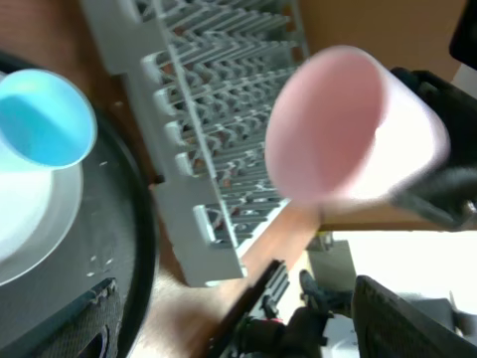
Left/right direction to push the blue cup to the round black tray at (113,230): right.
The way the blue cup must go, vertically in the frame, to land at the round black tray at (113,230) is down.
